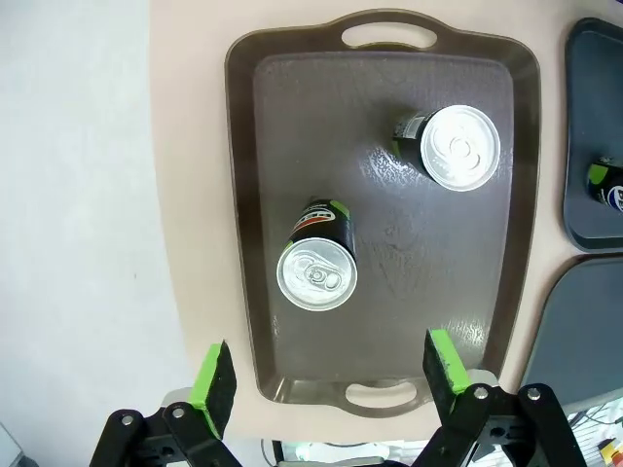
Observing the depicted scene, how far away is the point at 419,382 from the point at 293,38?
39.5 cm

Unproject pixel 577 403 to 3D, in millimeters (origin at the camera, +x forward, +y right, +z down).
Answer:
(401, 423, 262)

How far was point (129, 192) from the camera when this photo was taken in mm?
1190

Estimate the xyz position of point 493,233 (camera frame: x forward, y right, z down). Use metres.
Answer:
(0.327, 0.184, -0.006)

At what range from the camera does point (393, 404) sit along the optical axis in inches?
15.56

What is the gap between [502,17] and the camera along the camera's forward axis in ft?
0.848

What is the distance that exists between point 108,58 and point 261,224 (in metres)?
1.182

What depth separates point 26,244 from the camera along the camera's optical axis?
1.303m

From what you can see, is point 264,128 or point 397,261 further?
point 397,261

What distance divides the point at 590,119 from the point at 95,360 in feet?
6.467

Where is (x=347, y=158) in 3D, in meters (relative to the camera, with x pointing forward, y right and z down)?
(0.316, 0.032, -0.073)

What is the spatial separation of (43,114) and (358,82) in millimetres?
1474

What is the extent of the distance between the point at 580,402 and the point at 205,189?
621 millimetres

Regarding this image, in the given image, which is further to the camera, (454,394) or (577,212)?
(577,212)

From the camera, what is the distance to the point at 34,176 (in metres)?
1.196

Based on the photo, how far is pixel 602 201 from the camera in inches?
11.45

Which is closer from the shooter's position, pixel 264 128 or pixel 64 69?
pixel 264 128

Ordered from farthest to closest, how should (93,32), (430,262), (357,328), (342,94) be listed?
(93,32) > (357,328) > (430,262) > (342,94)

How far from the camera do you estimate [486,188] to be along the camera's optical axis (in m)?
0.314

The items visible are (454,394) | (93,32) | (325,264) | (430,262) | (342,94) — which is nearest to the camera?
(454,394)

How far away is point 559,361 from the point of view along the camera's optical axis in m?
0.376

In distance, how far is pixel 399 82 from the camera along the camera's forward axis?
11.42 inches

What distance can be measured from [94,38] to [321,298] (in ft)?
4.562
